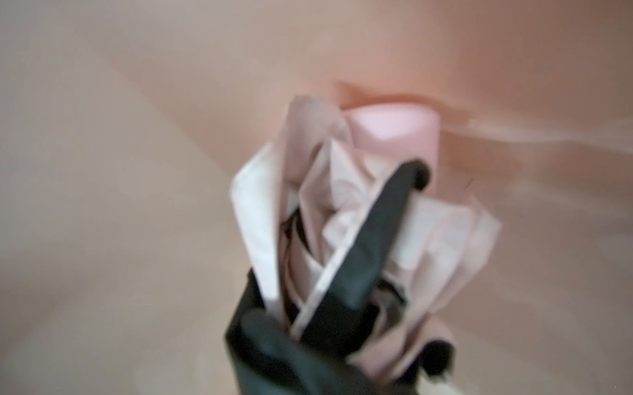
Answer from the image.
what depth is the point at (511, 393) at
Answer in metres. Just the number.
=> 0.097
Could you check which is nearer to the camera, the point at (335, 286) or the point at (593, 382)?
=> point at (335, 286)
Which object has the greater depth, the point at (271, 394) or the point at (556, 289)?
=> point at (556, 289)
